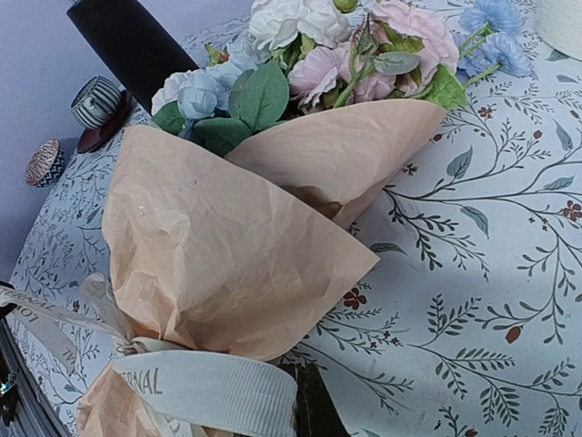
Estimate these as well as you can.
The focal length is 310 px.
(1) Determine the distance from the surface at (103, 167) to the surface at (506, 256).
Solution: roughly 52.9 centimeters
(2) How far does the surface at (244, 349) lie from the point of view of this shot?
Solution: roughly 14.5 centimeters
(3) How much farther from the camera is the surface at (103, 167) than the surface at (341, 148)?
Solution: roughly 27.4 centimeters
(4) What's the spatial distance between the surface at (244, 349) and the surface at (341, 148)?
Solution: roughly 11.5 centimeters
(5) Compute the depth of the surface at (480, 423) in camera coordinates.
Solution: roughly 12.1 centimeters
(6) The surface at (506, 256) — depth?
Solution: roughly 15.8 centimeters
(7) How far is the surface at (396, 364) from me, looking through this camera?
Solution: roughly 15.8 centimeters
